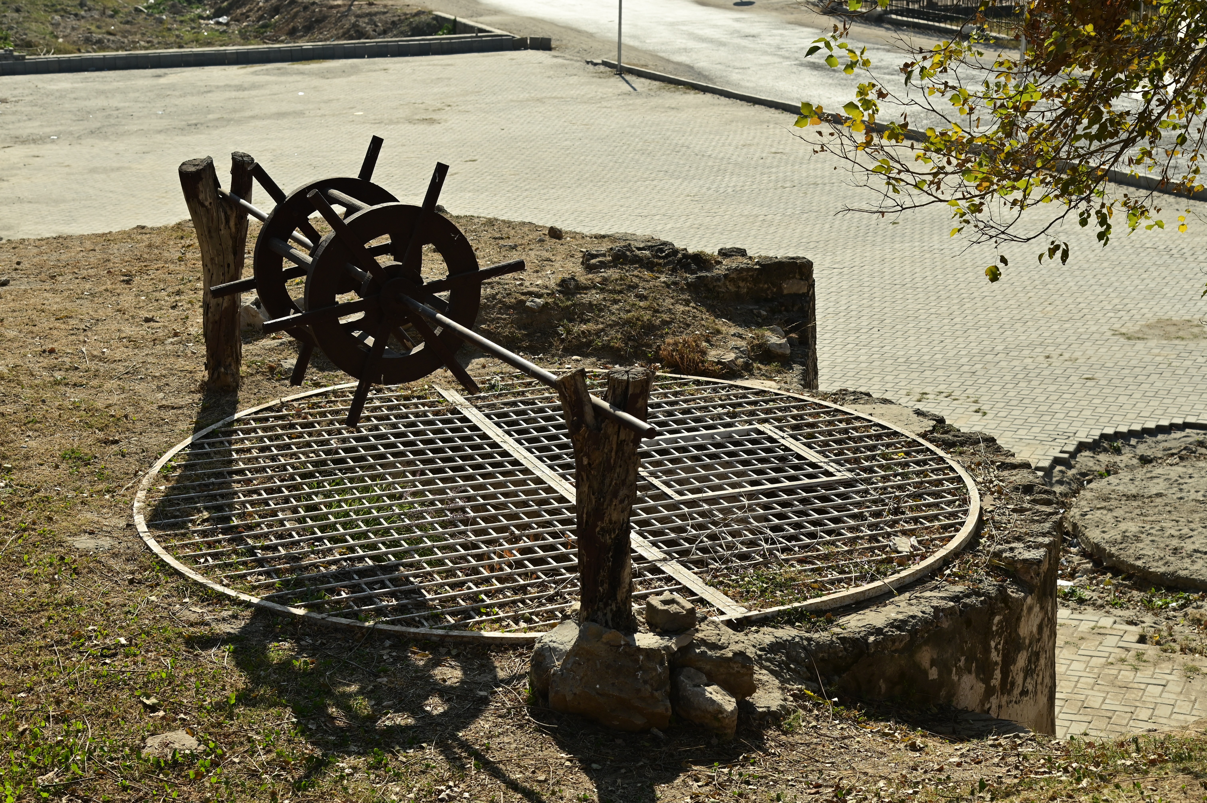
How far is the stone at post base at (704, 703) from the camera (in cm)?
447.7
